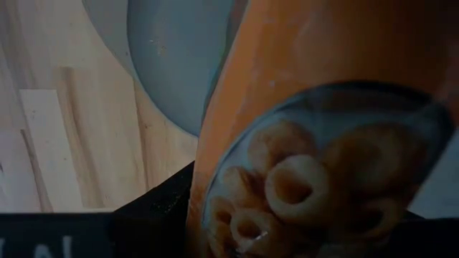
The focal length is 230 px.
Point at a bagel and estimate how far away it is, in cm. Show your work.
Pixel: (282, 140)
Endpoints: (249, 158), (308, 132)
Apparent size = sqrt((308 - 249)^2 + (158 - 132)^2) = 64 px
Actual size: about 1.5 cm
Distance from the camera = focal length * actual size / apparent size = 230 * 1.5 / 64 = 5.4 cm
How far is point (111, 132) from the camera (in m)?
0.302
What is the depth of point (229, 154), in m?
0.061
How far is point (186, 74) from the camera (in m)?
0.280
